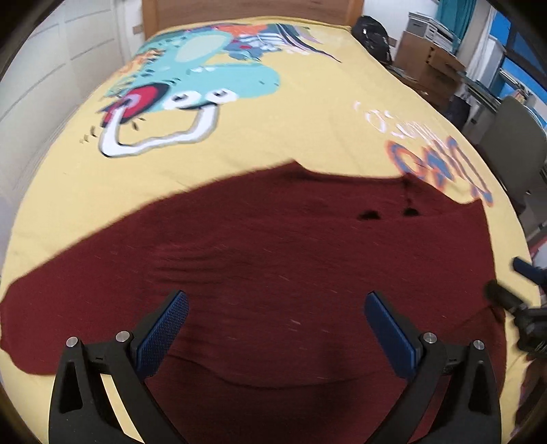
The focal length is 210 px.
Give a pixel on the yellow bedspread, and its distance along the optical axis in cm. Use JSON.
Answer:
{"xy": [273, 143], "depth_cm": 28.2}

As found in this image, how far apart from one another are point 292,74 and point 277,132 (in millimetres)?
324

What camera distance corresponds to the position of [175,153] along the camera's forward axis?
0.263 metres

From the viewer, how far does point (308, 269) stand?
18.7 centimetres

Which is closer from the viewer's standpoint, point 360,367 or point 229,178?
point 360,367

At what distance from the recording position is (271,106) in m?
0.341

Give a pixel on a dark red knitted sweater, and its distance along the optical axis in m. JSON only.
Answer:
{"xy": [273, 259], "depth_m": 0.189}

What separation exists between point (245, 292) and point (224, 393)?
0.305ft

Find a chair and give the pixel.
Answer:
(513, 136)

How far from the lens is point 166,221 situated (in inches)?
7.60

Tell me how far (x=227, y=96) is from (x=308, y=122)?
0.593ft

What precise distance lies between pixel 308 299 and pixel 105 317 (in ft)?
0.657

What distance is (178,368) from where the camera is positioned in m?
0.135

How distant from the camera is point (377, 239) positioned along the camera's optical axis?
20.7 centimetres

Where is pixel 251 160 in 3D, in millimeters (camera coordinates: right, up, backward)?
(-30, 91, -262)

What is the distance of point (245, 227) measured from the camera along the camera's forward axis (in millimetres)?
200

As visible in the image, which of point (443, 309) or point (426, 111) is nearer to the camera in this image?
point (443, 309)

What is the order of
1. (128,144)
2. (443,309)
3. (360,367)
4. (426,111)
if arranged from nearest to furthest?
(360,367)
(443,309)
(128,144)
(426,111)

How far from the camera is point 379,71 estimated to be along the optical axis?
0.676 meters

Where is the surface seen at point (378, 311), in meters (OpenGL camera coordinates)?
(0.053, -0.041, -0.092)
